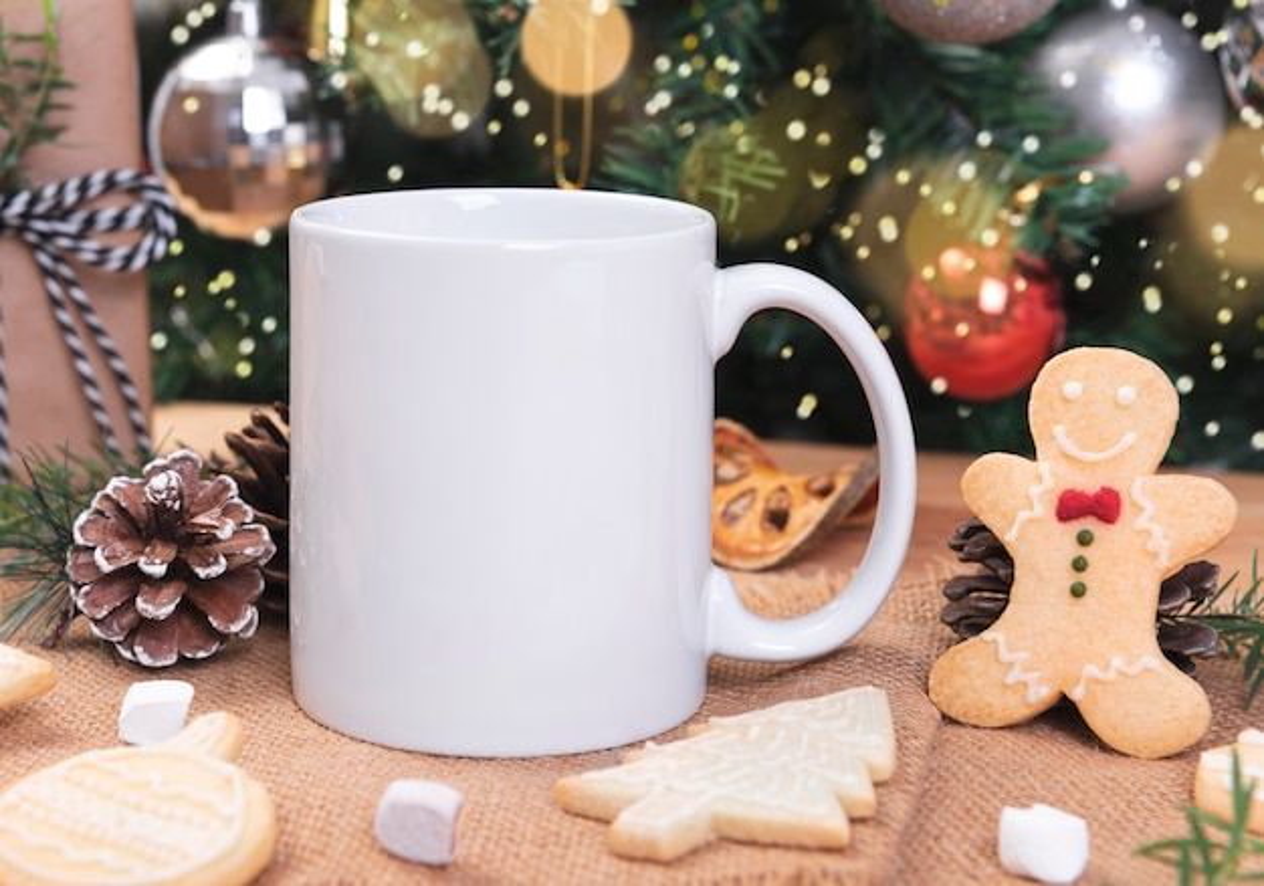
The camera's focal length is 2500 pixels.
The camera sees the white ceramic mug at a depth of 48.1cm.
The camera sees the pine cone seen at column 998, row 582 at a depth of 53.3cm.
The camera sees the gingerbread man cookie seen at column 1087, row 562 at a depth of 50.9cm.
